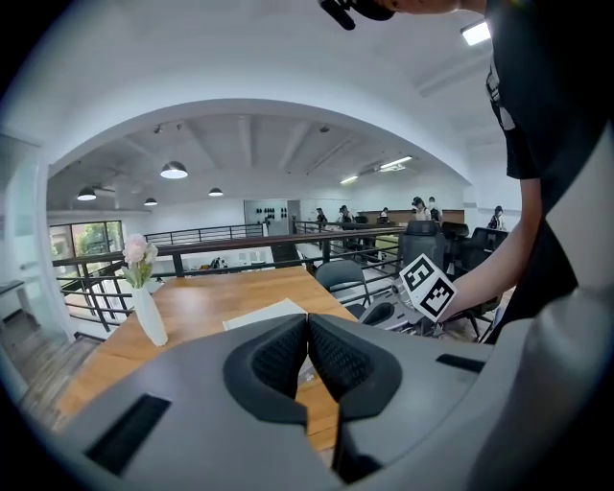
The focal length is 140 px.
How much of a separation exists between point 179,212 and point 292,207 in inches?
194.32

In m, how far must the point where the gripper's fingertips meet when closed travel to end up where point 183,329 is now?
0.654

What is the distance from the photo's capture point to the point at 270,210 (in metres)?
6.118

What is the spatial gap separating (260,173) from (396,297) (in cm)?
677.9

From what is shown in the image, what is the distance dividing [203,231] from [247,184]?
281.7 centimetres

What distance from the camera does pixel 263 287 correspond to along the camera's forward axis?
82.4cm

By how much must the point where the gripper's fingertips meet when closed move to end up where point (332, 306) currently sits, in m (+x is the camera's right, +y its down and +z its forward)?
(0.114, 0.238, 0.535)

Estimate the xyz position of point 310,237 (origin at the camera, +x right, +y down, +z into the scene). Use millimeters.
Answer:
(36, -67, 1309)

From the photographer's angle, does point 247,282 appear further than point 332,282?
No

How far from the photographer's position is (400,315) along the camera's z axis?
0.216 metres

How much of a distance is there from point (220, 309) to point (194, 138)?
16.113 feet

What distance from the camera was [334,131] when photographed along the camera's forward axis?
3.575 m

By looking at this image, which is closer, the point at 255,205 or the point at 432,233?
the point at 432,233

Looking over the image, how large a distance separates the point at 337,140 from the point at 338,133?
0.409 m

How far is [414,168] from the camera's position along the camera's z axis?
13.839ft

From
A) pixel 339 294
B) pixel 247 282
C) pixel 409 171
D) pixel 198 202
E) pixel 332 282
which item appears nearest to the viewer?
pixel 247 282

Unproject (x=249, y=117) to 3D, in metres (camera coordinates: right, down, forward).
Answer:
(-1.421, -3.213, 2.815)

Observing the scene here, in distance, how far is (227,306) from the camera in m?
0.620

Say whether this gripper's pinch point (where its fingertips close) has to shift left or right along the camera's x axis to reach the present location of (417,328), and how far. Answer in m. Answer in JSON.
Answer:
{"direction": "right", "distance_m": 0.191}

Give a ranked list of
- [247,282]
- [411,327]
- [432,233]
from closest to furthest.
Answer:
[411,327] < [247,282] < [432,233]

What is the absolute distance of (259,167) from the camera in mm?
5754

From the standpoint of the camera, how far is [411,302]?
0.207 metres

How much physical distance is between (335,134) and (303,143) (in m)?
1.148

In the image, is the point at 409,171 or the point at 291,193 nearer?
the point at 409,171

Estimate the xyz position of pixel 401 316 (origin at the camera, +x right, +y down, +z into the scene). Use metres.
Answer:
(0.169, 0.129, 0.215)

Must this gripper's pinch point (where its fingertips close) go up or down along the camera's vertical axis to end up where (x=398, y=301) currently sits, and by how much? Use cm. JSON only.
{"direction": "down", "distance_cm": 5.6}

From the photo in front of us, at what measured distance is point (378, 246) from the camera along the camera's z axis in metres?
3.000
